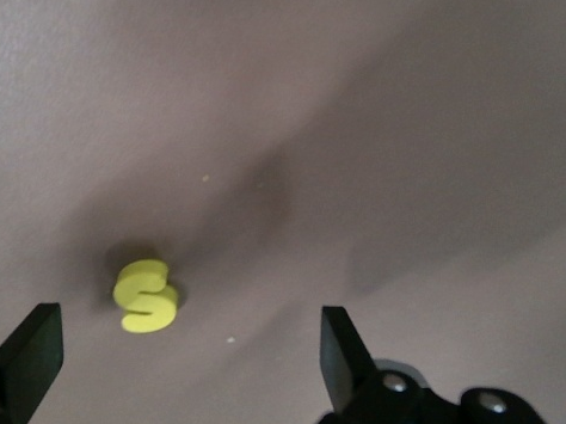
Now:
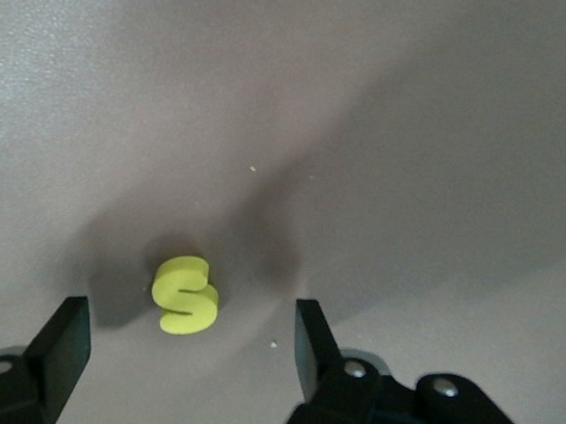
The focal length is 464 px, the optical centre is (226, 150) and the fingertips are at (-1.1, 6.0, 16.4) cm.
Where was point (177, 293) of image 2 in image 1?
[137, 295]
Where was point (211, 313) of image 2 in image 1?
[170, 312]
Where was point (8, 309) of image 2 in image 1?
out of view
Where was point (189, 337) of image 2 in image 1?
[150, 334]
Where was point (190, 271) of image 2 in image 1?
[150, 274]
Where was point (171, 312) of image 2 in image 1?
[132, 312]
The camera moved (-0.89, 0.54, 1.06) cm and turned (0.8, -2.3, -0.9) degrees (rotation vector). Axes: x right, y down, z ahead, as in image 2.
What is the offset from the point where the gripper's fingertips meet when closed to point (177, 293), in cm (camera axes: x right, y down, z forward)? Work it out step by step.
Match in image 1: (137, 295)
Lens distortion: small
Corrected for the turn = (137, 295) rotated by (-0.8, 2.3, 0.9) degrees = (154, 300)
Shift in x = 154 - 177 = -23 px
Pixels from centre = 154 - 226 = -72 px
Depth = (focal length * move right - pixels from centre * move ahead) / shift = (464 * (-0.89) - (-72) * 1.06) / (-23) = (-412.96 - (-76.32)) / (-23) = -336.64 / (-23) = 14.6 cm
Right of the camera = (x - centre x) * depth / focal length = (177 - 226) * 14.6 / 464 = -1.5 cm
Down from the camera = (y - centre y) * depth / focal length = (293 - 150) * 14.6 / 464 = 4.5 cm
Offset = (right, down, depth) - fingertips = (-1.5, 4.5, 14.6) - (-1.1, 6.0, 16.4) = (-0.4, -1.5, -1.8) cm
Between the fingers? maybe
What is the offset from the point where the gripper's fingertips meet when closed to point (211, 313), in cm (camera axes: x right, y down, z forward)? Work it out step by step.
Match in image 1: (170, 312)
Lens distortion: small
Corrected for the turn = (170, 312) rotated by (-0.8, 2.3, 0.9) degrees = (186, 318)
Shift in x = 186 - 211 = -25 px
Pixels from centre = 186 - 226 = -40 px
Depth = (focal length * move right - pixels from centre * move ahead) / shift = (464 * (-0.89) - (-40) * 1.06) / (-25) = (-412.96 - (-42.4)) / (-25) = -370.56 / (-25) = 14.8 cm
Right of the camera = (x - centre x) * depth / focal length = (211 - 226) * 14.8 / 464 = -0.5 cm
Down from the camera = (y - centre y) * depth / focal length = (313 - 150) * 14.8 / 464 = 5.2 cm
Offset = (right, down, depth) - fingertips = (-0.5, 5.2, 14.8) - (-1.1, 6.0, 16.4) = (0.6, -0.8, -1.6) cm
Between the fingers? yes
